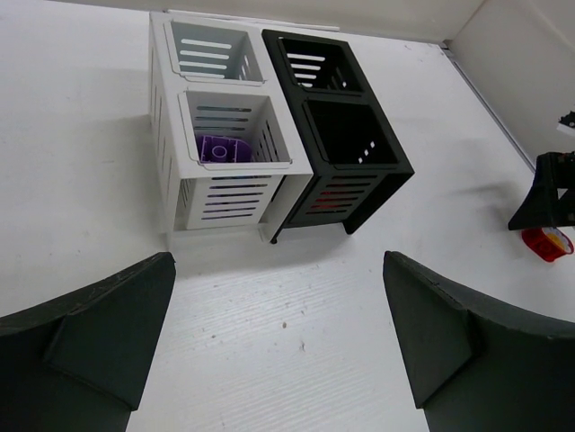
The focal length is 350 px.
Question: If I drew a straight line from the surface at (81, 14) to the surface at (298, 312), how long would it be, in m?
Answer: Just about 0.484 m.

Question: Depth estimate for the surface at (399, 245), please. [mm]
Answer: Roughly 452 mm.

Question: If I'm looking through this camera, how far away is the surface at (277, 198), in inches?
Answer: It's about 13.7 in away.

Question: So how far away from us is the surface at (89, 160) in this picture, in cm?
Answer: Somewhere near 36.9 cm.

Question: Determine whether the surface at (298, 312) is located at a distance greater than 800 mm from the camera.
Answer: No.

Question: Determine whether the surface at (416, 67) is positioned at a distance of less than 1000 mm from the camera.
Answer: Yes.

